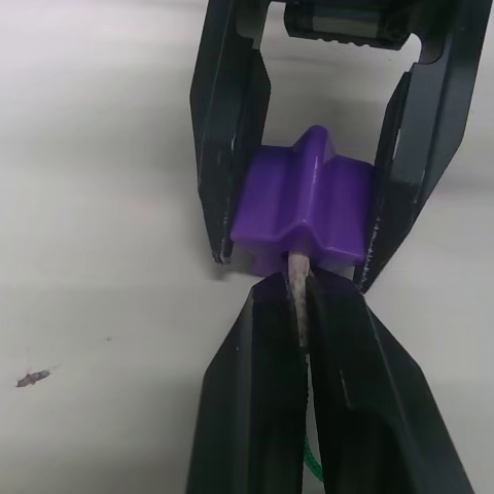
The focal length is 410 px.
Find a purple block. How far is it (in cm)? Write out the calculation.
Pixel: (305, 200)
Endpoints: (241, 197), (368, 205)
Apparent size = √((368 − 241)² + (205 − 197)²) = 127 px
Physical size ≈ 3.0 cm
Depth = focal length × physical size ÷ apparent size = 410 × 3.0 ÷ 127 = 9.7 cm
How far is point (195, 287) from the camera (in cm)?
10.7
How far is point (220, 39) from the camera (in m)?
0.094
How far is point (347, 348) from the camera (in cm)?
6.6
